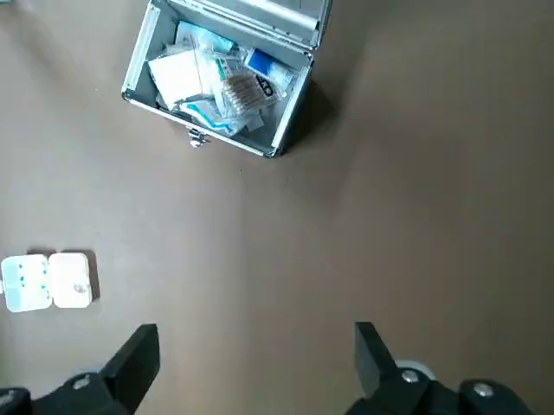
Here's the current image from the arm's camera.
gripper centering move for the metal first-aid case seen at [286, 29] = Right by 1 inch / up by 10 inches
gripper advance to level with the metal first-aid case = 13 inches
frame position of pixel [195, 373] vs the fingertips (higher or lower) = Lower
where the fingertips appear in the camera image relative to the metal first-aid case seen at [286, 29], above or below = Below
